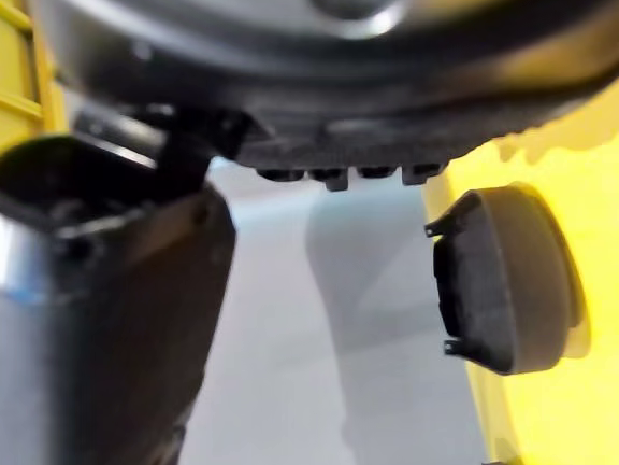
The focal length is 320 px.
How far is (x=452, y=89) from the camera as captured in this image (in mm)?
50

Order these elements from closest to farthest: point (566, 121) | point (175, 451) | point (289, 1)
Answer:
point (289, 1)
point (175, 451)
point (566, 121)

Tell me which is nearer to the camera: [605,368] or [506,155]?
[605,368]

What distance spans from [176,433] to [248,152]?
0.064 meters

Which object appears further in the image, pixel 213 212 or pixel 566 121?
pixel 566 121

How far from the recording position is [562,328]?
0.175m

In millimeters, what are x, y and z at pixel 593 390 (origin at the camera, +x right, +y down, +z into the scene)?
(163, 90, 181)

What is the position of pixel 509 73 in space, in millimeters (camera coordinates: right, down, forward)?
(30, -24, 49)

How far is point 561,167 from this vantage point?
0.172 metres

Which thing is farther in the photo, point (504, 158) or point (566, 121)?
point (504, 158)

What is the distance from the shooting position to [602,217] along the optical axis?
151 millimetres

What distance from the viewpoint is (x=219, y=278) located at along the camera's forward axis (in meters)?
0.071

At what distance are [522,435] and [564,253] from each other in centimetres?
21.0

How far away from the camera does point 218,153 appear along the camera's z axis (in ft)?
0.208

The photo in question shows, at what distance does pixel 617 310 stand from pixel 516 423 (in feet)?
0.688

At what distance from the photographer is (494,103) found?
54mm

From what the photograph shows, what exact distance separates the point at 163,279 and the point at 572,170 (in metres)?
0.196

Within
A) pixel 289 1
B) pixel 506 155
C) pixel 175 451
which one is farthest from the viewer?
pixel 506 155

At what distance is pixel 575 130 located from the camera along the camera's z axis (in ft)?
0.509

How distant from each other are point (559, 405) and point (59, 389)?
288 mm

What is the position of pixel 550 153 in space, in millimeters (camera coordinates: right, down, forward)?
(132, -43, 177)

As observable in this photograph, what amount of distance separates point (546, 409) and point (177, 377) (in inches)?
11.26

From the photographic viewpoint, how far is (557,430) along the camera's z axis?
0.752 feet
